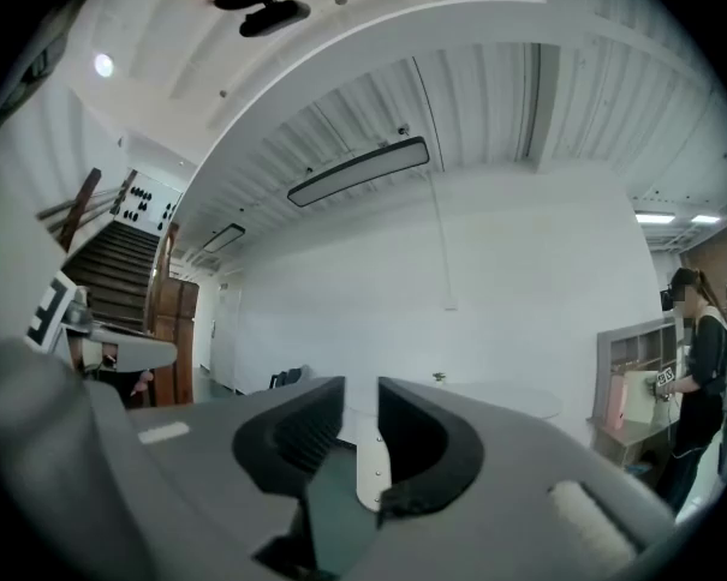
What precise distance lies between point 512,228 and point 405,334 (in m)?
1.13

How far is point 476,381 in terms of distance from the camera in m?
1.02

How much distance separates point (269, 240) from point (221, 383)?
8.367 ft

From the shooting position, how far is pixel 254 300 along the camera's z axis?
2.29 metres

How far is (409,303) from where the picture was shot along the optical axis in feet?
4.41

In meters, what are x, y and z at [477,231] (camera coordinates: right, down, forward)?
(0.854, -0.446, 1.195)

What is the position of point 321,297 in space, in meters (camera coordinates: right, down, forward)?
(-0.410, 0.065, 1.740)

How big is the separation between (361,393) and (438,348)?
0.72 metres

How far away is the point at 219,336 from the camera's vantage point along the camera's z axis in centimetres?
267.6

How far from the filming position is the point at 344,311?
159.1 cm

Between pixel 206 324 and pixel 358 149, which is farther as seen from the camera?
pixel 206 324

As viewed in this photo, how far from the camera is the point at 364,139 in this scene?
1.15m

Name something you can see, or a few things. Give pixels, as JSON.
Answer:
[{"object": "person", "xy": [701, 370]}]

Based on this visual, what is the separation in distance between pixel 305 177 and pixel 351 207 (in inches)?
21.43

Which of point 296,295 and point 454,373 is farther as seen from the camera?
point 296,295

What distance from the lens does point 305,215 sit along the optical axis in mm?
2112

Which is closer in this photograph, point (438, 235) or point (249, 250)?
point (438, 235)

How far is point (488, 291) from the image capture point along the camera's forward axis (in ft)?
3.62
